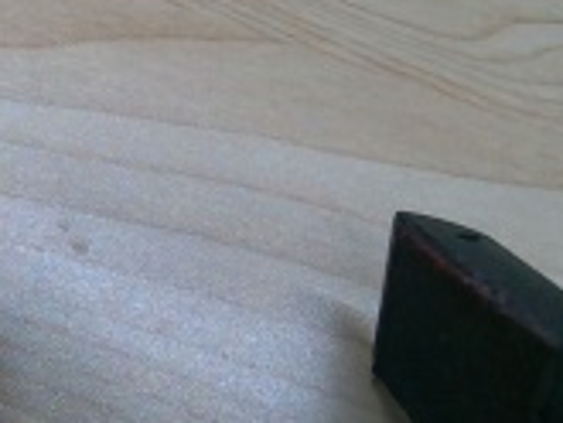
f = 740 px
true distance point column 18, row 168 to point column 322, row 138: 5.2 cm
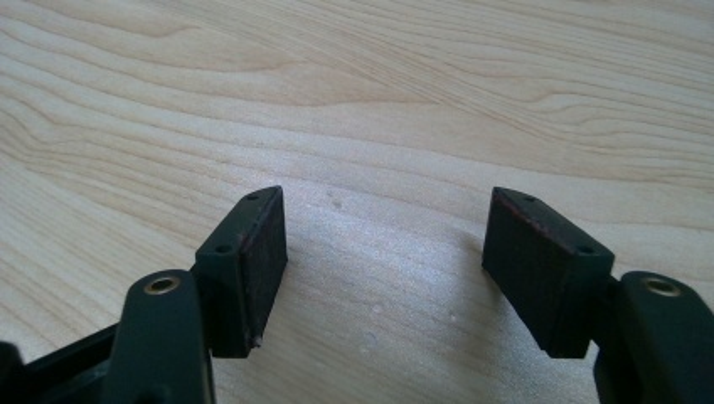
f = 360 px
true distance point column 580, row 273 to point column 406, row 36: 12.6 cm
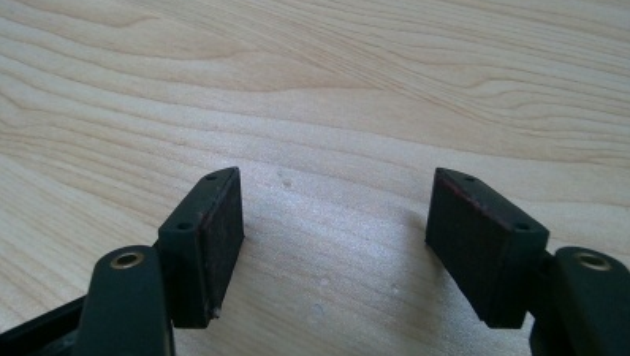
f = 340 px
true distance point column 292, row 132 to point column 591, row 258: 9.3 cm
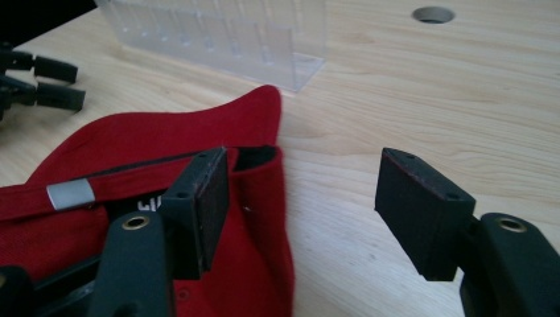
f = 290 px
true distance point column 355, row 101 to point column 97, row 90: 29.9 cm
